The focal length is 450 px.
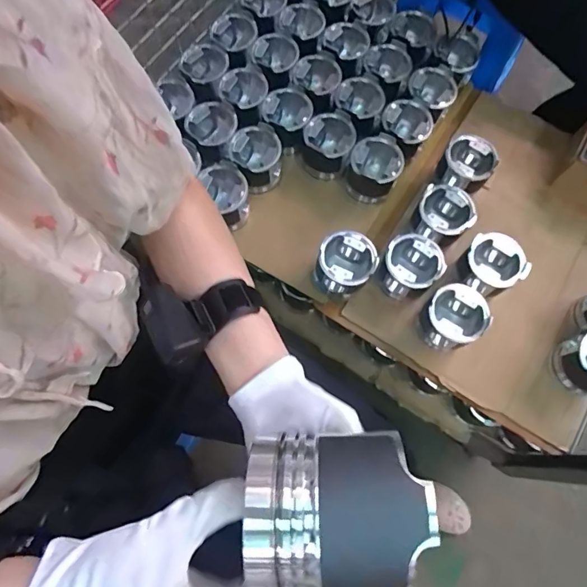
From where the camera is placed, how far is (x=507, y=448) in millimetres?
862

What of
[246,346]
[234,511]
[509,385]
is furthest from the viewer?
[509,385]

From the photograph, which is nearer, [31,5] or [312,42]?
[31,5]

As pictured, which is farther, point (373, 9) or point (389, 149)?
point (373, 9)

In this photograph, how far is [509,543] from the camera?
40.20 inches

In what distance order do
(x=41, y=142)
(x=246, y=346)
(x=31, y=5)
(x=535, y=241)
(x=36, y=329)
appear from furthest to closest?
(x=535, y=241)
(x=246, y=346)
(x=36, y=329)
(x=41, y=142)
(x=31, y=5)

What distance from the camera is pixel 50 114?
208 millimetres

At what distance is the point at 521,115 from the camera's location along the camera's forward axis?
3.183 feet

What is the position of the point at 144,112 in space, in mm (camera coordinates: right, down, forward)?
(-104, -126, 313)

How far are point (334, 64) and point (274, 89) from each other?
13.7 cm

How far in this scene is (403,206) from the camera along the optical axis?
36.03 inches

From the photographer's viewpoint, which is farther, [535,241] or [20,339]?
[535,241]

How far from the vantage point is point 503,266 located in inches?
32.02

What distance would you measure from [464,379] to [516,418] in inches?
4.19

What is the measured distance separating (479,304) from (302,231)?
41.2 cm

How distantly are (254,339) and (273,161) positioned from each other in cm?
55.4

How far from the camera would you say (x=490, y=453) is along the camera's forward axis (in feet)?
2.922

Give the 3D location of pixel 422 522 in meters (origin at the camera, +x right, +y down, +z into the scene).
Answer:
(0.070, 0.124, 0.243)

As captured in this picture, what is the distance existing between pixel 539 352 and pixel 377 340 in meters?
0.296

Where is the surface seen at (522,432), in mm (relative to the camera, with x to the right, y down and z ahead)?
(399, 242, 781)

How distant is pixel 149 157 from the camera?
336mm

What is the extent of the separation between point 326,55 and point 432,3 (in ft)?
1.260

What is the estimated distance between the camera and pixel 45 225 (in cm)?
22.7
